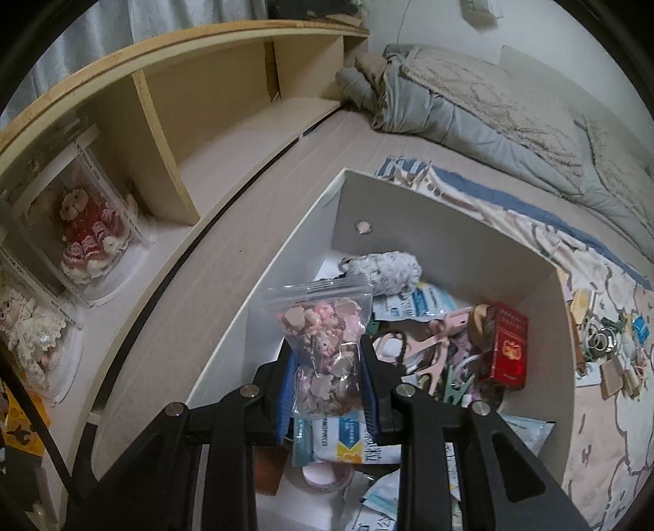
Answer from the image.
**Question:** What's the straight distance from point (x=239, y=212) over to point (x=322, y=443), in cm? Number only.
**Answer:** 35.9

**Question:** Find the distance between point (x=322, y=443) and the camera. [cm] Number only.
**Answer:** 15.1

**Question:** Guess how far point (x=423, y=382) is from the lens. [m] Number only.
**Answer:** 0.204

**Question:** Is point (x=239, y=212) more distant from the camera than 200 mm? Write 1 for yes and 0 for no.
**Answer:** 1

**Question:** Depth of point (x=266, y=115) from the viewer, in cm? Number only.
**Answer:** 62.9

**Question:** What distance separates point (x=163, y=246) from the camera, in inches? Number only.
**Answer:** 12.4

